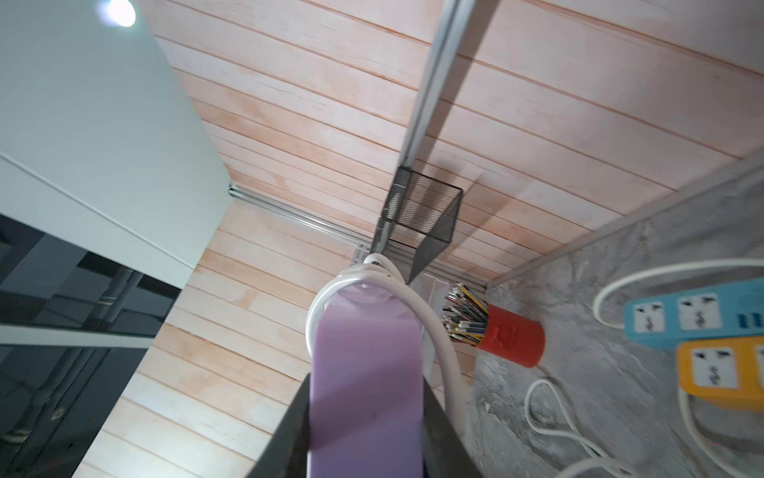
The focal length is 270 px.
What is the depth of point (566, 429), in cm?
42.3
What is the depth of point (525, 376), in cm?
55.3
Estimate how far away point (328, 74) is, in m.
0.46
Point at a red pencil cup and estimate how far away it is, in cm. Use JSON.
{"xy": [513, 339], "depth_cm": 52.1}
